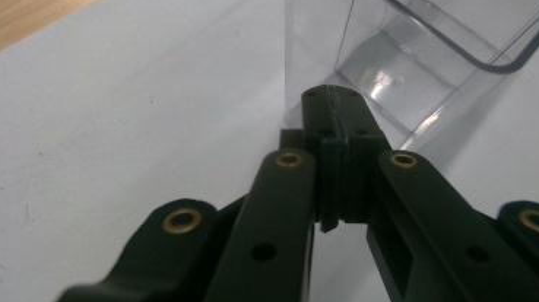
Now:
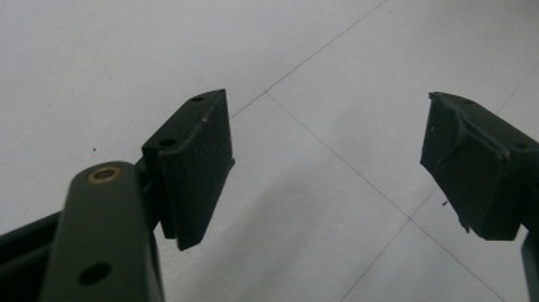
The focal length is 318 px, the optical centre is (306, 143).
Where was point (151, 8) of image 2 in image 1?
out of view
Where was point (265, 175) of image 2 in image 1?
out of view
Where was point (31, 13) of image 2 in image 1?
out of view
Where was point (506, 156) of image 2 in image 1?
on the gripper
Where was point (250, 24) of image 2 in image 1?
out of view
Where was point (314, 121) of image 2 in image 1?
out of view
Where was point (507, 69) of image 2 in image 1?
out of view
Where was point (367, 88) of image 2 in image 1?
out of view
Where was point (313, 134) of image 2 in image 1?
out of view
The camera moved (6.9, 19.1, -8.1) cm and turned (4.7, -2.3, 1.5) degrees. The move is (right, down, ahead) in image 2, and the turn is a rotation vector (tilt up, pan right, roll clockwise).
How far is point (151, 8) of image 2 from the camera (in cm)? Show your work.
Match in image 1: out of view, so can't triangulate
Depth: about 19.1 cm
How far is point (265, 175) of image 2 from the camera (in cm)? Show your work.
Match in image 1: out of view, so can't triangulate
Depth: about 14.4 cm
